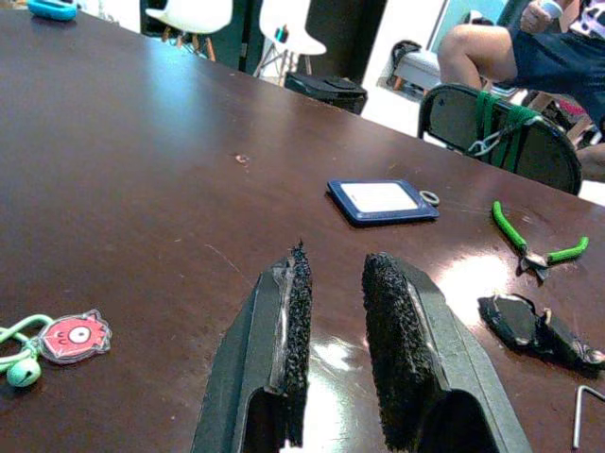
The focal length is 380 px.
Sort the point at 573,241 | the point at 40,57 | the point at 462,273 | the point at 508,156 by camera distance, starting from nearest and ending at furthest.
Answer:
the point at 462,273 → the point at 573,241 → the point at 40,57 → the point at 508,156

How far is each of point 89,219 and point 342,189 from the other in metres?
0.228

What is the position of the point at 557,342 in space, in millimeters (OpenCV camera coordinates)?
(179, 84, 269)

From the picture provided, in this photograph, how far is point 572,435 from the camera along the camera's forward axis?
22.3cm

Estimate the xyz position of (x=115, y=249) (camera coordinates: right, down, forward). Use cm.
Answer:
(-12.9, 1.8, 26.3)

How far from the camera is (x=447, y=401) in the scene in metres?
0.067

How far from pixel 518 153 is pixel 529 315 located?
0.590 meters

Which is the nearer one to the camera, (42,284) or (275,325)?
(275,325)

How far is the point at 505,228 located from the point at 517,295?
11.4cm

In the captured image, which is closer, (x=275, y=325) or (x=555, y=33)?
(x=275, y=325)

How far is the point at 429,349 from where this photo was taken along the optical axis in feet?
0.236

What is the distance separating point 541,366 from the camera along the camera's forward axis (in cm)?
26.1

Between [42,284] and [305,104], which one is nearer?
[42,284]

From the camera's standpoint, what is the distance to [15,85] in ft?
1.447

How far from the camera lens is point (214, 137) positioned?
17.40 inches

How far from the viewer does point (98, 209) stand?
0.294m

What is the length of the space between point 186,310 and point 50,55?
0.517 metres

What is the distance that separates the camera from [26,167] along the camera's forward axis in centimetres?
31.6

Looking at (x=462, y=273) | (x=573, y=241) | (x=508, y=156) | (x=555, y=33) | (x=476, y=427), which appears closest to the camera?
(x=476, y=427)

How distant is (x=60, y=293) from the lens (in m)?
0.223

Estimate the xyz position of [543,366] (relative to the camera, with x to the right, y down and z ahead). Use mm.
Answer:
(164, 98, 261)

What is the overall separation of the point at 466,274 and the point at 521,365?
0.089 m

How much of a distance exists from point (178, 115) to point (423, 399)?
1.527ft
